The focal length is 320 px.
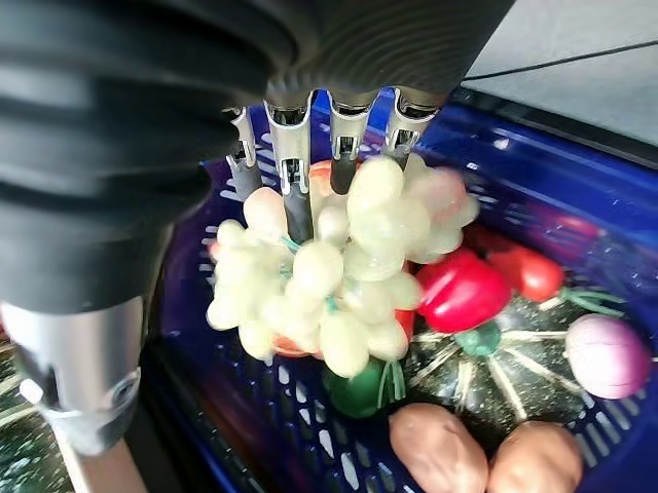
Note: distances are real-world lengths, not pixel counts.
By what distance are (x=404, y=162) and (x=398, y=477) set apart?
288 millimetres

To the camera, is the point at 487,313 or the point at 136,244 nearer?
the point at 136,244

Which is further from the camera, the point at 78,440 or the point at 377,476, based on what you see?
the point at 377,476

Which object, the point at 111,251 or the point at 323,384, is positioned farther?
the point at 323,384

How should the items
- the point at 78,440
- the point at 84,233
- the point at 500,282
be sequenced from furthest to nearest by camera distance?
the point at 500,282 > the point at 78,440 > the point at 84,233

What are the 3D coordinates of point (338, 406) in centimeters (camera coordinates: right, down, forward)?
(2.4, 14.2, 32.1)

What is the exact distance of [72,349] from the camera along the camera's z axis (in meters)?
0.071

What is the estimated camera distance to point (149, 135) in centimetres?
5.1

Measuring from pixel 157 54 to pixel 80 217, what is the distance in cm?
2.8

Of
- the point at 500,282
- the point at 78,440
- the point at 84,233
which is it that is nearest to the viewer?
the point at 84,233

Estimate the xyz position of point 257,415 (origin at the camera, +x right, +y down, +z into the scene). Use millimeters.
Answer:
(-52, 140, 298)

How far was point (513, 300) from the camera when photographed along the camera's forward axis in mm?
279

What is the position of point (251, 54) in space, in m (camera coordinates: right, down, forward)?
(-0.010, -0.035, 0.054)

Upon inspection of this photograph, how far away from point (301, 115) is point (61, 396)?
0.099 m

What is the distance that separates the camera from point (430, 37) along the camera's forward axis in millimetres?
64

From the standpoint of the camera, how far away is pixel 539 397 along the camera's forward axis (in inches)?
11.12

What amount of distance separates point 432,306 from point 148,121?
0.258 meters

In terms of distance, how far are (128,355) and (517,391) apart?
320 mm

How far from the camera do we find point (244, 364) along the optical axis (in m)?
0.337

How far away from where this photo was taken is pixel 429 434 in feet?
0.912

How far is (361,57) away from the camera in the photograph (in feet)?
0.222

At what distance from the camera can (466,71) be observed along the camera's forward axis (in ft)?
0.280

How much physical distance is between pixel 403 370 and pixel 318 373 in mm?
86
